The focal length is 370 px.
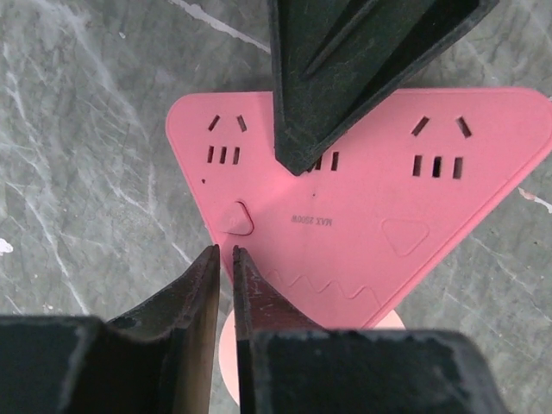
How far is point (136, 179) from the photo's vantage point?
21.0 cm

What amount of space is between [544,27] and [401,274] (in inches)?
5.81

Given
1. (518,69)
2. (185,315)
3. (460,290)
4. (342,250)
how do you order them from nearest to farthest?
(185,315), (342,250), (518,69), (460,290)

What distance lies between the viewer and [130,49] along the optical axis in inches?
7.70

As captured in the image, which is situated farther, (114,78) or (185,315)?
(114,78)

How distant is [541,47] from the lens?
189 millimetres

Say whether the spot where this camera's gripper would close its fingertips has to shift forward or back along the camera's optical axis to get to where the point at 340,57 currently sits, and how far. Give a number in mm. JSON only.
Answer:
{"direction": "back", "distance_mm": 23}

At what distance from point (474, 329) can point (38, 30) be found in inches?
11.73

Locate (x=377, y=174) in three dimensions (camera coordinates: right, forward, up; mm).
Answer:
(37, 142, 12)

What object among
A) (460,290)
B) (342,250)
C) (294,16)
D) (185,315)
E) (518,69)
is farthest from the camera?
(460,290)

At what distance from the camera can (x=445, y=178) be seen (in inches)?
5.23

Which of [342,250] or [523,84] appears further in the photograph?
[523,84]

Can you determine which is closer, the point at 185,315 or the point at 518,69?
the point at 185,315

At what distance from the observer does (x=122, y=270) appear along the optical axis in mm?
223

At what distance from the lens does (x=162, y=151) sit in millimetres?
207

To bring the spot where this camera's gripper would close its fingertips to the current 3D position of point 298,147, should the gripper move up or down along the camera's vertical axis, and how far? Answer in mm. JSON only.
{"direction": "up", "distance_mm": 41}

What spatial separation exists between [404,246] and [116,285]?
6.87 inches

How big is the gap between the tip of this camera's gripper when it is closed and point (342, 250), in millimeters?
45

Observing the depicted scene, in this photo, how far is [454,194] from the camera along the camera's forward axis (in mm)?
131

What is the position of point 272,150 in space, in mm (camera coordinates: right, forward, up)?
(-2, 157, 24)

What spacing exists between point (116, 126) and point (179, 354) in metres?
0.177

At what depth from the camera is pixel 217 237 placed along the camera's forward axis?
0.159 metres

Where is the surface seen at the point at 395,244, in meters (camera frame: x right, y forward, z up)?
(0.042, 0.135, -0.013)

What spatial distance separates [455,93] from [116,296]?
0.210 meters

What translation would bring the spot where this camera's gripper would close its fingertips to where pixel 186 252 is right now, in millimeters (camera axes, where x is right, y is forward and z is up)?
(-34, 70, -9)

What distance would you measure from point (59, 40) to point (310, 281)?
18.7 centimetres

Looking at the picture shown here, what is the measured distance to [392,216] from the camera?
137mm
